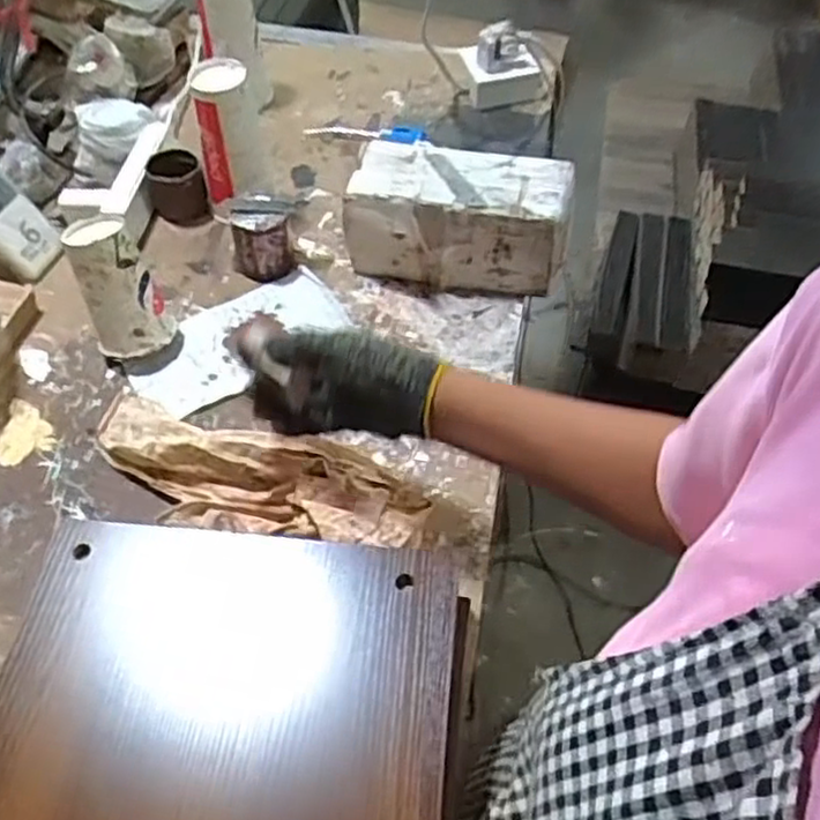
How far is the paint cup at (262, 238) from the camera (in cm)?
89.1
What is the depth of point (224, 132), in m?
0.882
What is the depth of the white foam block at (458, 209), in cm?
86.2
